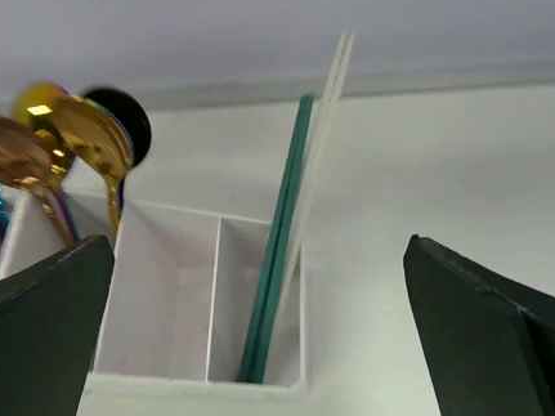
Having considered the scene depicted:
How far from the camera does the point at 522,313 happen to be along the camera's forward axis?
88 mm

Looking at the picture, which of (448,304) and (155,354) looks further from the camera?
(155,354)

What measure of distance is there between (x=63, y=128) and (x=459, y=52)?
0.330 meters

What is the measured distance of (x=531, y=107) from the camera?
41.7cm

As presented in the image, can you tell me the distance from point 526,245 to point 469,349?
0.294 meters

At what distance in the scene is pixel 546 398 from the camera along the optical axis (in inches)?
3.11

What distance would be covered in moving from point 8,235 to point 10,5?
0.711ft

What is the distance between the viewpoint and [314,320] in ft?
1.179

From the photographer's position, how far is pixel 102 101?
0.233m

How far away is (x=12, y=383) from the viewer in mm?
92

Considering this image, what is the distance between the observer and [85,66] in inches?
17.30

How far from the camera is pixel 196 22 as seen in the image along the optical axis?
0.392 m

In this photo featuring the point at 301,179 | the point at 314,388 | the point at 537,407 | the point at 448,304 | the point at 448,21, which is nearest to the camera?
the point at 537,407

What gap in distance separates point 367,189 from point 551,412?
0.326 meters

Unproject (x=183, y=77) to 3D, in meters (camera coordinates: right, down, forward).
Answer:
(-0.086, -0.120, 0.457)

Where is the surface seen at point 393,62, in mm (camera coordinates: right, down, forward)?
(100, -126, 434)

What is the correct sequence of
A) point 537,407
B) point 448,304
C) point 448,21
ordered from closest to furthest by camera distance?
point 537,407
point 448,304
point 448,21

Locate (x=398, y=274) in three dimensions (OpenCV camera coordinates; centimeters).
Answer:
(8.5, 4.7, 36.7)

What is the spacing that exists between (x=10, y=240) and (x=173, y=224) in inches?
3.52

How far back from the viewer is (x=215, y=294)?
280 millimetres

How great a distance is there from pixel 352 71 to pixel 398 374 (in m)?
0.251

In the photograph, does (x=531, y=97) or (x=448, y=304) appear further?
(x=531, y=97)

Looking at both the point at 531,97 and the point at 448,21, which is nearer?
the point at 448,21
